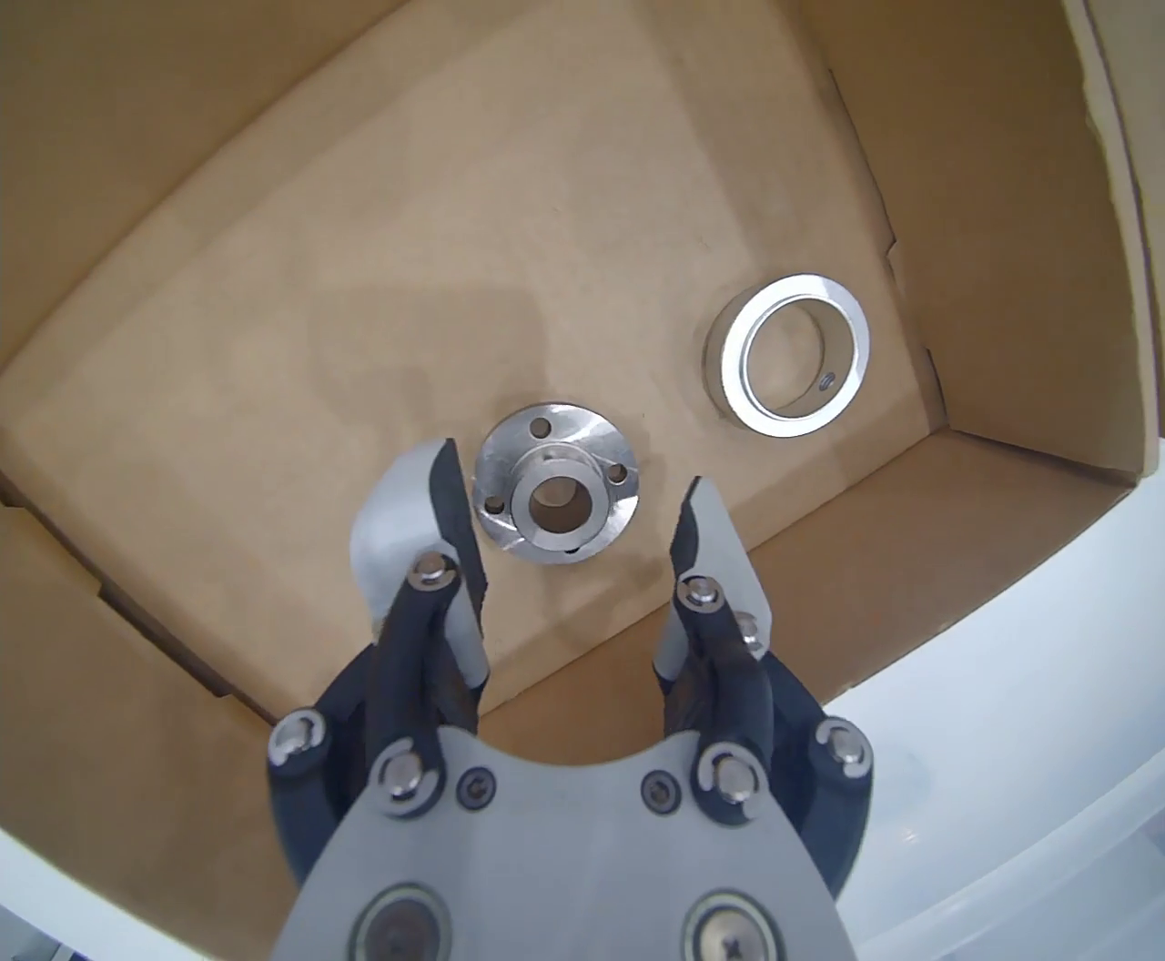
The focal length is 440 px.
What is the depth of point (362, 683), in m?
0.07
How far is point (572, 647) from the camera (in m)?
0.17
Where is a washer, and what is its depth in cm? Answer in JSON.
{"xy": [823, 298], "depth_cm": 12.8}
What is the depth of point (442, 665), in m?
0.07
